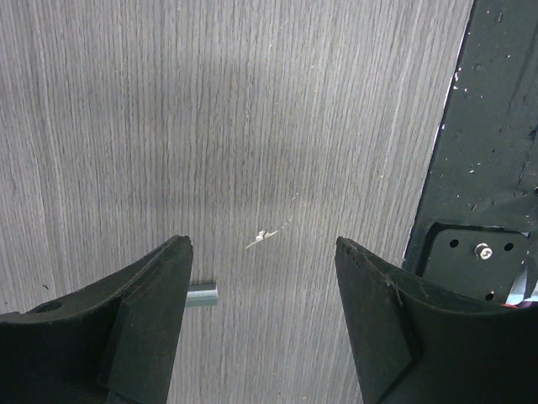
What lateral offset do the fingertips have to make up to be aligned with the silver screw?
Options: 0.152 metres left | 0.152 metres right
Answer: 0.152 metres right
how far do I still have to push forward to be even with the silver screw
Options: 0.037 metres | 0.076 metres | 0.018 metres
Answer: 0.037 metres
